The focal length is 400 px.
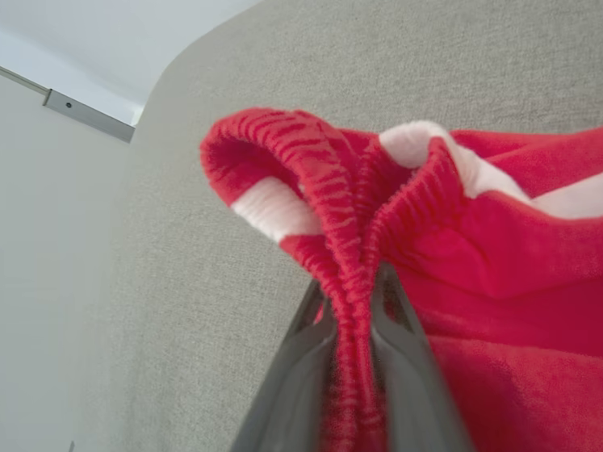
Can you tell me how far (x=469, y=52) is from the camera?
0.182 metres

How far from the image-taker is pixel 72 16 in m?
0.778

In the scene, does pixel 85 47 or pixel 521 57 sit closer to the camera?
pixel 521 57

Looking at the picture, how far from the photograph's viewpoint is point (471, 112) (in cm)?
16.6

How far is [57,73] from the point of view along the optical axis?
933 mm

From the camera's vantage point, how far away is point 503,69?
0.163 meters

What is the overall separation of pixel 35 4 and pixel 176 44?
10.03 inches

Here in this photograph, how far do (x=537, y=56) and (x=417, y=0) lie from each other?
10.3cm

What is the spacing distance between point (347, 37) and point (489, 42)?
0.388ft

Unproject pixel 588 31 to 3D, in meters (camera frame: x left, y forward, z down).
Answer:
(-0.109, 0.140, -0.075)

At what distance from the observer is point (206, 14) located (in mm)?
654

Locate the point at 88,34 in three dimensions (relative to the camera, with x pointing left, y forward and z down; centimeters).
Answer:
(37.9, 80.7, -34.4)

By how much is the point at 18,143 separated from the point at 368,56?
851mm

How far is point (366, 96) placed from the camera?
22.9cm

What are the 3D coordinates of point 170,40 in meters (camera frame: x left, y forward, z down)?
(0.220, 0.752, -0.317)

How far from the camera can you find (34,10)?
0.798 m

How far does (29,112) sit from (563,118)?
3.235 ft

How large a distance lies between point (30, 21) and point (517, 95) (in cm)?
95.7

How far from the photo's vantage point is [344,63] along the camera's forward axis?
0.858 ft
